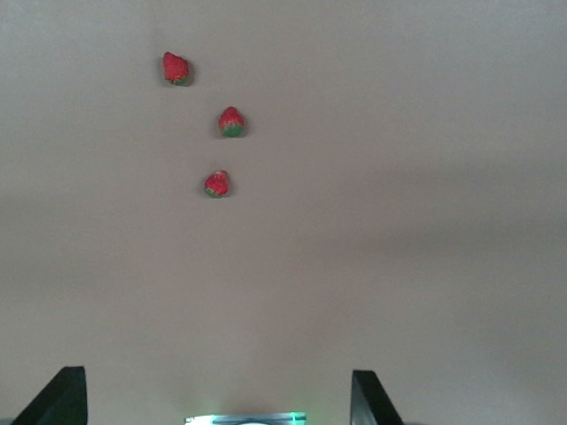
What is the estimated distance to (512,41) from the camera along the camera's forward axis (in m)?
0.566

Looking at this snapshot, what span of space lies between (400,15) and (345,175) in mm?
205

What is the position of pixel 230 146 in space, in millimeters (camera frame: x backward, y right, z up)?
(-585, -70, 86)

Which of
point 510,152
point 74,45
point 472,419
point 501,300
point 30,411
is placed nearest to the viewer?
point 30,411

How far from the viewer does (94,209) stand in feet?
1.961

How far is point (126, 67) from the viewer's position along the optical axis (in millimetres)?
543

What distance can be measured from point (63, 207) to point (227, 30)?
0.319 m

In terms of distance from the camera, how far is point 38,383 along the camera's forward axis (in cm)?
68.0

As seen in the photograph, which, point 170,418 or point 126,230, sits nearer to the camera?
point 126,230

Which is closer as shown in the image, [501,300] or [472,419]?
[501,300]

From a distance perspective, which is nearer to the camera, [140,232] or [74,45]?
[74,45]

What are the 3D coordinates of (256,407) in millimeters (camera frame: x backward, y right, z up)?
(-720, -45, -314)

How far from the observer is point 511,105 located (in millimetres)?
592

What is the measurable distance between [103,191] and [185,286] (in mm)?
176

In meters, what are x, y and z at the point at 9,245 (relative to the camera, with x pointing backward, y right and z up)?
(-0.605, -0.386, -0.047)

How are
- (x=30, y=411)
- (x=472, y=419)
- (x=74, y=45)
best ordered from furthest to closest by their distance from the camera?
1. (x=472, y=419)
2. (x=74, y=45)
3. (x=30, y=411)

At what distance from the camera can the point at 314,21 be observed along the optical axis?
54.2 cm

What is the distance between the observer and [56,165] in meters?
0.575

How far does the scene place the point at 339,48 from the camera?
554 millimetres

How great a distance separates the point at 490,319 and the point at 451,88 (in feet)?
1.154

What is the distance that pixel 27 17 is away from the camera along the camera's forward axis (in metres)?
0.516

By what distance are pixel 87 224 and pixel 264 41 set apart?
13.35 inches

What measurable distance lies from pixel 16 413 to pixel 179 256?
0.397m
